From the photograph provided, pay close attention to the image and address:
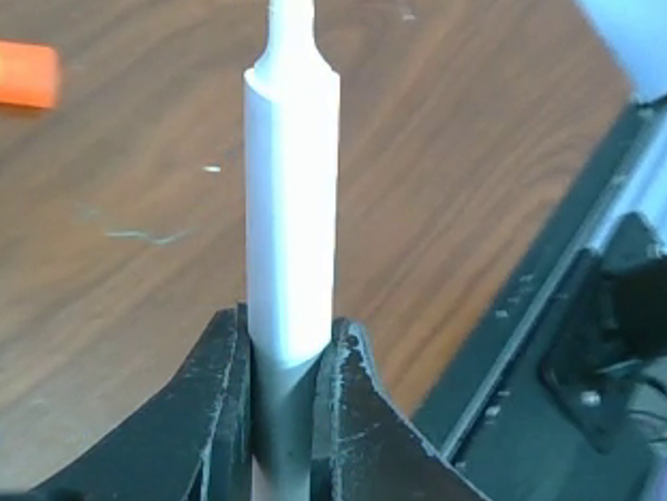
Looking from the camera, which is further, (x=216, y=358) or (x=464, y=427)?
(x=464, y=427)

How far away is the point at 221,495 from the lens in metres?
0.094

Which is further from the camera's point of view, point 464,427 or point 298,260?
point 464,427

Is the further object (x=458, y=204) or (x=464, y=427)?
(x=458, y=204)

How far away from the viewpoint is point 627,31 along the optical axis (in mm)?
760

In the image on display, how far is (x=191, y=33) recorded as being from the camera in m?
0.418

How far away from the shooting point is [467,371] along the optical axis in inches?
18.65

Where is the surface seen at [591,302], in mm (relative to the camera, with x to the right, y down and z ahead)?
(170, 34, 551)

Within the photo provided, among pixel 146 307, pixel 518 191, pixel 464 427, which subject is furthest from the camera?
pixel 518 191

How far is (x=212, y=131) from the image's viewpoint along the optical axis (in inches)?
16.04

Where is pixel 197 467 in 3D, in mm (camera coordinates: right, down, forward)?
(-13, 21, 83)

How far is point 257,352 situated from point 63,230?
0.792 feet

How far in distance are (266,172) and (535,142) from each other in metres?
0.513

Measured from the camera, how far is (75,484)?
3.03 inches

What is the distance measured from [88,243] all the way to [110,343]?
43mm

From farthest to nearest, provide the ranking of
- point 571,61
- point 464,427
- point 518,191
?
point 571,61 → point 518,191 → point 464,427

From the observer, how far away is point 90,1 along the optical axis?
1.262ft

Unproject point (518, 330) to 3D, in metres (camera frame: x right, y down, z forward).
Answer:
(0.113, 0.048, 0.512)

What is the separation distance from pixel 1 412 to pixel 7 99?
0.123 m

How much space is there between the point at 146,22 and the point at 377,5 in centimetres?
17.8

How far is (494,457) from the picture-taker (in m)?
0.463

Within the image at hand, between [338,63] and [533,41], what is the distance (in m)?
0.223

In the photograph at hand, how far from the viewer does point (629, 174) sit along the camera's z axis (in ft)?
2.175
